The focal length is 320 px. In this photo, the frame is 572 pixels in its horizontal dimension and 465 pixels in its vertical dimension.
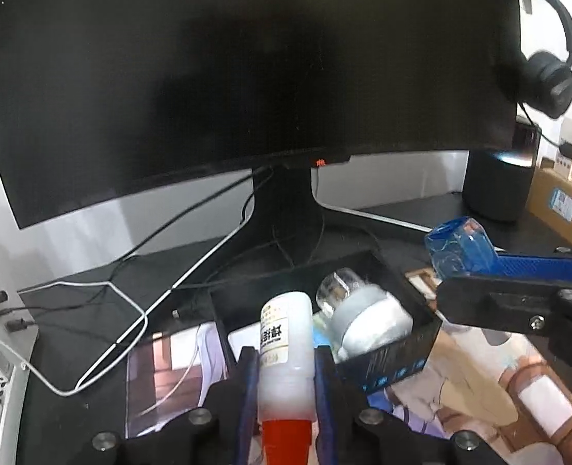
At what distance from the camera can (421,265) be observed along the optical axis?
1.357 ft

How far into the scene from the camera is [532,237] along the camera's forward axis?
465 mm

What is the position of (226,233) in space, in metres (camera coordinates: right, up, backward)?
(-0.128, -0.002, -0.682)

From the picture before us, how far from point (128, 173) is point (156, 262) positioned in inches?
9.65

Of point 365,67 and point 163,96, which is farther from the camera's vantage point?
point 365,67

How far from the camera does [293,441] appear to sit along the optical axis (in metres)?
0.094

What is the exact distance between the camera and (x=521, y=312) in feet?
0.244

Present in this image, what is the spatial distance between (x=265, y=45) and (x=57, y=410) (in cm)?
41.2

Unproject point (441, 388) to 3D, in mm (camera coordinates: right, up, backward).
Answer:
(150, -144, -249)

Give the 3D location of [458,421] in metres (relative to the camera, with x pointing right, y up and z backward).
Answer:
(0.156, -0.164, -0.215)

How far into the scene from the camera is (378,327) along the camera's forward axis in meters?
0.221

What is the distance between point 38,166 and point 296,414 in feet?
0.924

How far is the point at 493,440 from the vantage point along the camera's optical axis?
0.624 feet

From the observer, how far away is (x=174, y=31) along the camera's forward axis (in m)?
0.206

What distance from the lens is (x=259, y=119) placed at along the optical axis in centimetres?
26.6

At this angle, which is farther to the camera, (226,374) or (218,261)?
(218,261)

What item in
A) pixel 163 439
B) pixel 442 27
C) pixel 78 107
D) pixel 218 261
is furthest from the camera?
pixel 218 261

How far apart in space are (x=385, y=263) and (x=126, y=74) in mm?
293

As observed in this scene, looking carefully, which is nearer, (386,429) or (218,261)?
(386,429)

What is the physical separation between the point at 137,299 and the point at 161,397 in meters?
0.167

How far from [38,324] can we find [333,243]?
1.536 ft

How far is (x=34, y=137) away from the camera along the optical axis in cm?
20.2

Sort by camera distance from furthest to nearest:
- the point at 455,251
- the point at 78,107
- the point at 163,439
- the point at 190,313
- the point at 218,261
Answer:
the point at 218,261 > the point at 190,313 > the point at 78,107 > the point at 455,251 > the point at 163,439
